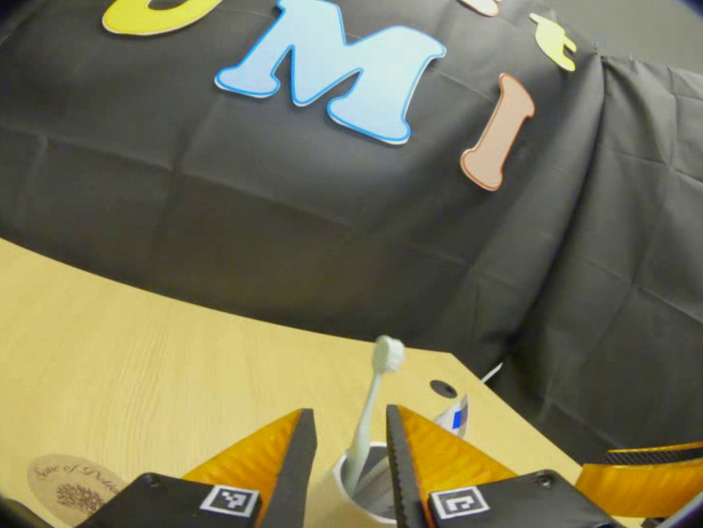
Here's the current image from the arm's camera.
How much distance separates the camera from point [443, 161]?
62.6 cm

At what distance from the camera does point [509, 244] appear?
76.0 cm

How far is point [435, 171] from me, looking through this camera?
62.8 cm

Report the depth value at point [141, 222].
47.4 cm

